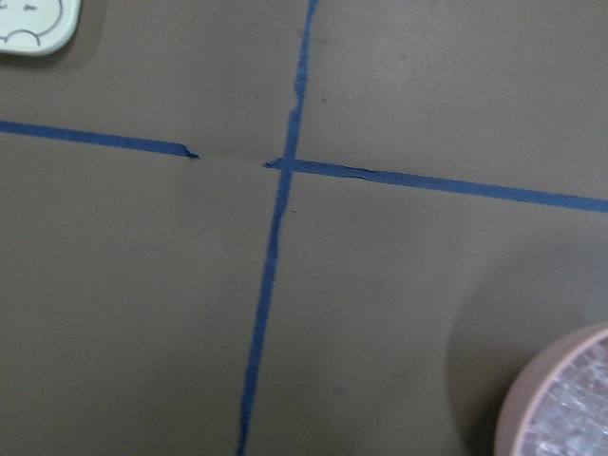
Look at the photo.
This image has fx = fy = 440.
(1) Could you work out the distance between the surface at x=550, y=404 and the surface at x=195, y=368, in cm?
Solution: 25.5 cm
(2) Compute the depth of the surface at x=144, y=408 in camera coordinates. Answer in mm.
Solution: 346 mm
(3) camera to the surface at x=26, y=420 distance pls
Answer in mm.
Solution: 347 mm
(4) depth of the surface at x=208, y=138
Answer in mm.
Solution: 362 mm
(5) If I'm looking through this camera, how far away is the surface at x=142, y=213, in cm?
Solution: 35.8 cm
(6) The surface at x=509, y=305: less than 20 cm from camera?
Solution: Nope
